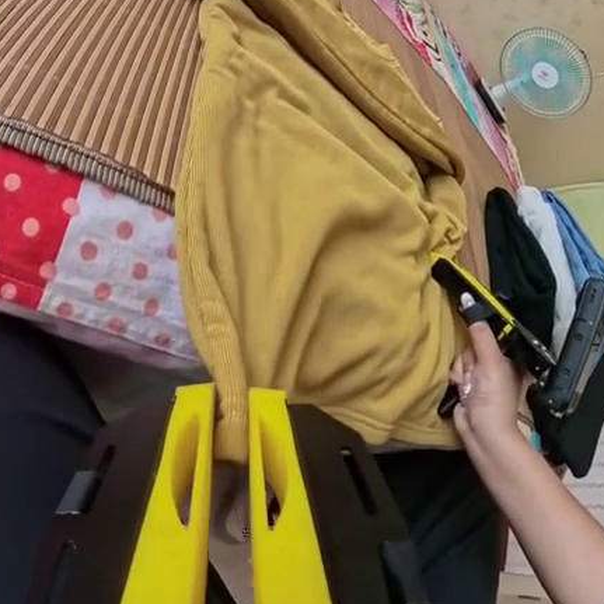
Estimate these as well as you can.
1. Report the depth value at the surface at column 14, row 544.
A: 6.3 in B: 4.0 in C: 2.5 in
B: 4.0 in
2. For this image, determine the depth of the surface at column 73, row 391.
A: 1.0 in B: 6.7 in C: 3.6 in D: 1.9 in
B: 6.7 in
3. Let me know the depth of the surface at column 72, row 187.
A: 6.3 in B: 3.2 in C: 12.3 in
A: 6.3 in
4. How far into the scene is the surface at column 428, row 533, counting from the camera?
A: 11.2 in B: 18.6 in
B: 18.6 in
